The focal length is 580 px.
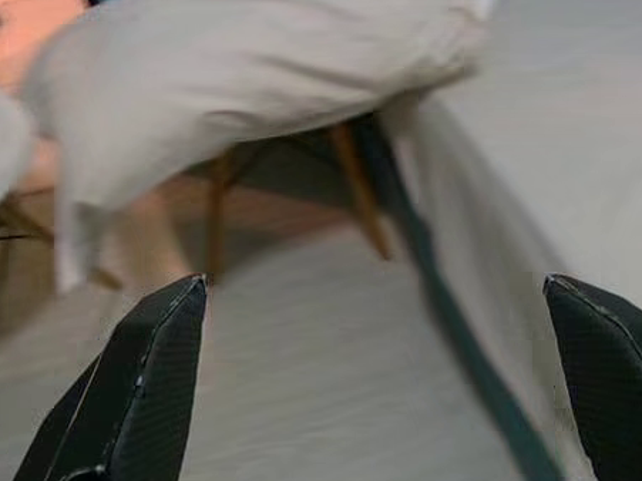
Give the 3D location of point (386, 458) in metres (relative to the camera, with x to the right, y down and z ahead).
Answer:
(0.098, 0.325, 0.871)

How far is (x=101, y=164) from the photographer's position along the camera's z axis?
657 mm

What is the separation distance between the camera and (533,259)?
628 millimetres

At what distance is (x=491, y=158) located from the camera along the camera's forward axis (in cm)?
68.0

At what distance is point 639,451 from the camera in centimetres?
8.0

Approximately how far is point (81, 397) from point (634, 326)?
0.263 feet

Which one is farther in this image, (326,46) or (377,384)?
(377,384)

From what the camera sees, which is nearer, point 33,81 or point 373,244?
point 33,81

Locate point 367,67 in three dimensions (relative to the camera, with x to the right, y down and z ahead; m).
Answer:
(0.058, -0.214, 0.706)

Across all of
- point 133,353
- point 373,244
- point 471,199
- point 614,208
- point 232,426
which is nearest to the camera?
point 133,353

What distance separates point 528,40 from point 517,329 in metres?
0.426

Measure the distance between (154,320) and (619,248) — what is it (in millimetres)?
567

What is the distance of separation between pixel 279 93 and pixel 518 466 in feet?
2.067

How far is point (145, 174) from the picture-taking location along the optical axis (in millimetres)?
686

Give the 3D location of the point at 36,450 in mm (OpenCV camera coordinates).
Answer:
(-34, 25, 71)

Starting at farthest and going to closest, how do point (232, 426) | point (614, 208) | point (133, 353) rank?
point (232, 426)
point (614, 208)
point (133, 353)

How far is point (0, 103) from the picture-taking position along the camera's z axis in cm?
89.6

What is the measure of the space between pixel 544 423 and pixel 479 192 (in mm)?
275

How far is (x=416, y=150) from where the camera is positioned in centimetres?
84.4

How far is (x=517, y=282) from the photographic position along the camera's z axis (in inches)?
26.09

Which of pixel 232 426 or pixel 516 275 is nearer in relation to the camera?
pixel 516 275

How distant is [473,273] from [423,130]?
0.700 feet

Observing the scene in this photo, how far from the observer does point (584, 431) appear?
3.90 inches
